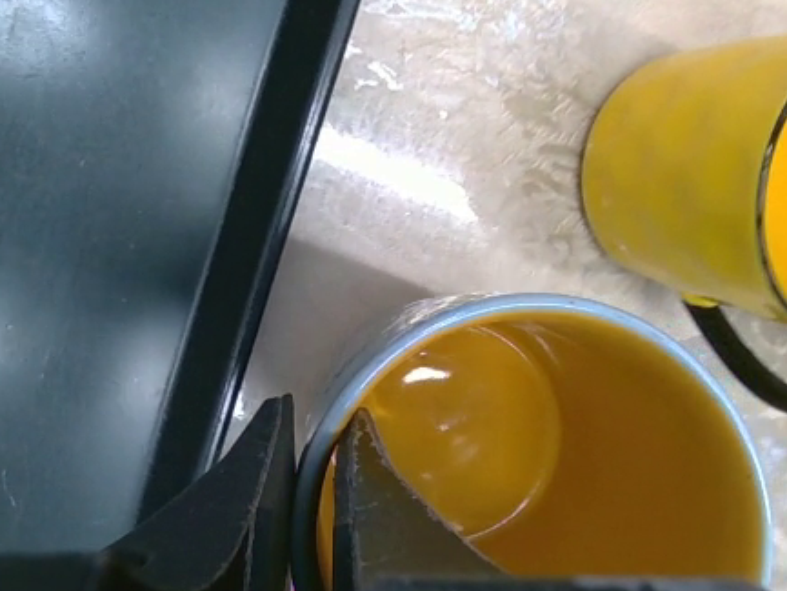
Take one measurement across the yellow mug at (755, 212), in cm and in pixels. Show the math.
Actual span: about 11.6 cm
Endpoints: (755, 40), (755, 391)
Apparent span = 391 - 40 = 351 px
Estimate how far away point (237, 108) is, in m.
0.21
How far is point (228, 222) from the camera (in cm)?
21.8
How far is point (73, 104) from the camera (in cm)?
20.0
